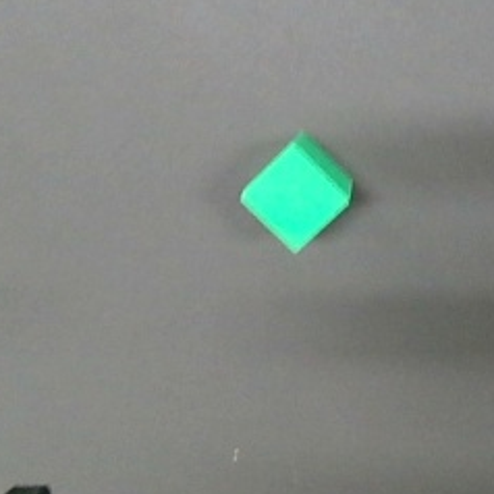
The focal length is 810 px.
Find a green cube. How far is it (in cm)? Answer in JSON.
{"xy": [302, 191], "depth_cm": 35.2}
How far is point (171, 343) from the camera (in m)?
0.414
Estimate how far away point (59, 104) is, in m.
0.381
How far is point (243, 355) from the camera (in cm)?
41.3
